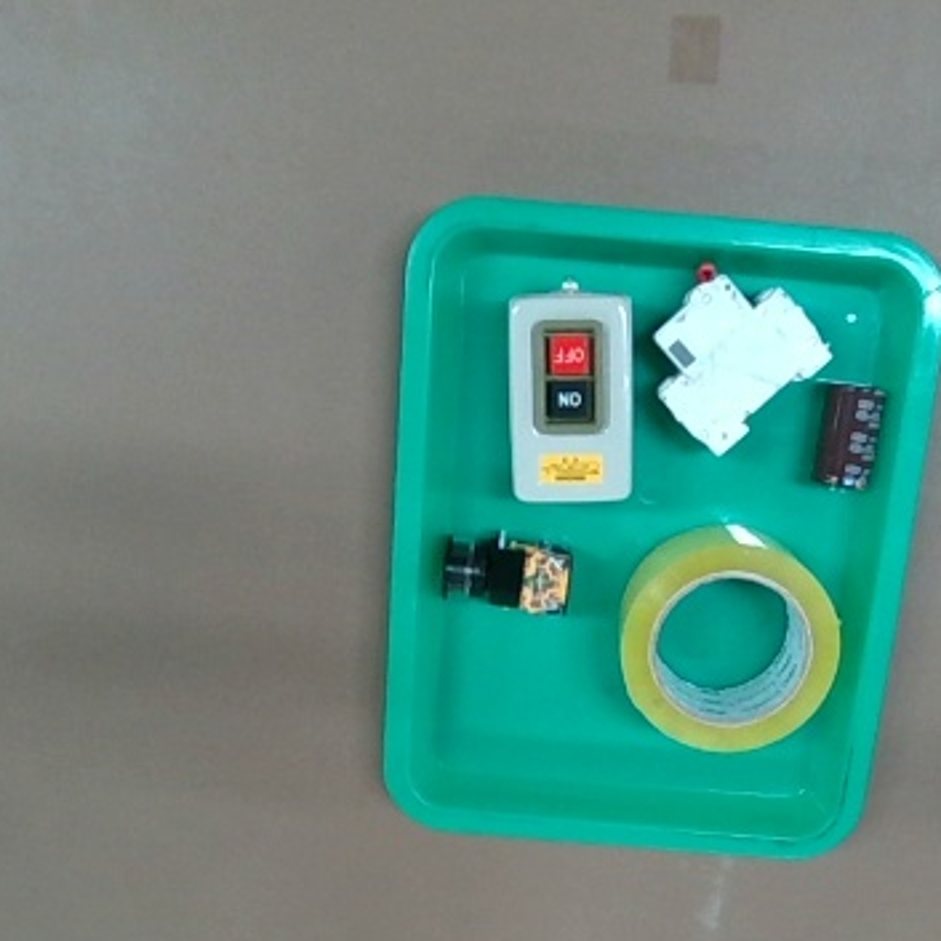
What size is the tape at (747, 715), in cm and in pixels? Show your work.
Physical span ≈ 11.5 cm
Edges: (730, 526), (730, 750)
Apparent span = 750 - 526 = 224 px
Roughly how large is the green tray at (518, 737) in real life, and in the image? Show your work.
Physical span ≈ 33.3 cm
Edges: (628, 843), (683, 214)
Apparent span = √((683 - 628)² + (843 - 214)²) = 631 px
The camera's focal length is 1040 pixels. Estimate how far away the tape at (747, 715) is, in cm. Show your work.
Depth = focal length × physical span / apparent span = 1040 × 11.5 / 224 = 53.4 cm
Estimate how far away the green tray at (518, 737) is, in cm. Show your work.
Depth = focal length × physical span / apparent span = 1040 × 33.3 / 631 = 54.9 cm
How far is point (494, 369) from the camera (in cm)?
53.1
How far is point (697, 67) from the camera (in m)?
0.496
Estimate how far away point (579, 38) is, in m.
0.493
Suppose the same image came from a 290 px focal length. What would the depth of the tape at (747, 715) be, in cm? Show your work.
Depth = focal length × physical span / apparent span = 290 × 11.5 / 224 = 14.9 cm
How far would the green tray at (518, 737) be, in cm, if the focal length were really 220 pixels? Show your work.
Depth = focal length × physical span / apparent span = 220 × 33.3 / 631 = 11.6 cm
